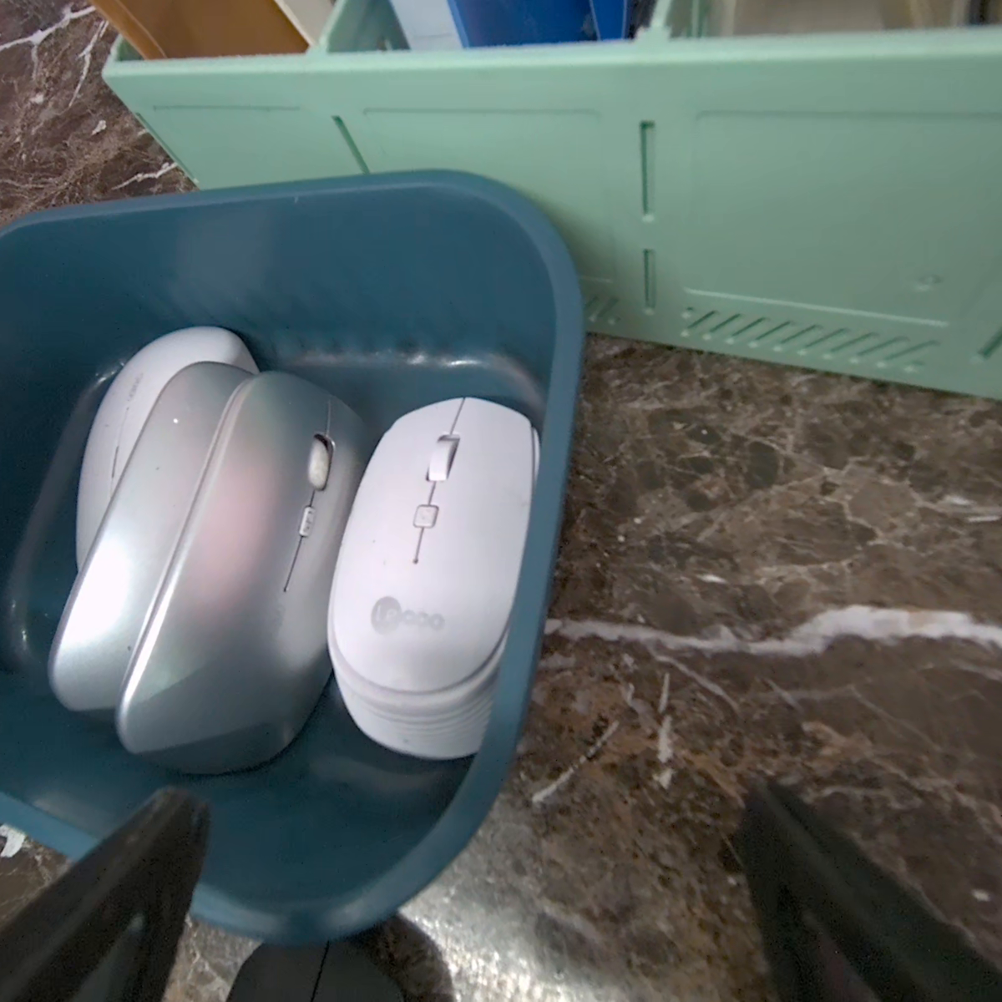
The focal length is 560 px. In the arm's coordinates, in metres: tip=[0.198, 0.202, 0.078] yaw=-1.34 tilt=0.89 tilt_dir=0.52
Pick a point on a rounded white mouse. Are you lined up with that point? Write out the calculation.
Rounded white mouse: pixel (138, 373)
Where the gripper would land if it went straight down: (471, 821)
Offset right in the image ≈ -0.142 m
Offset up in the image ≈ 0.130 m
Image right, in the arm's axes = (cos(yaw), sin(yaw)) = (cos(-1.34), sin(-1.34)) = (0.229, -0.973)
Image up, in the arm's axes = (-sin(yaw), cos(yaw)) = (0.973, 0.229)
Move = offset right · image right + offset up · image up = -0.142 · (0.229, -0.973) + 0.130 · (0.973, 0.229) = (0.094, 0.168) m
New position = tip + move = (0.198, 0.202) + (0.094, 0.168) = (0.292, 0.370) m
Distance to move = √(0.094² + 0.168²) = 0.193 m
Lined up (within 0.02 m)? 0.193 ≥ 0.02, so no
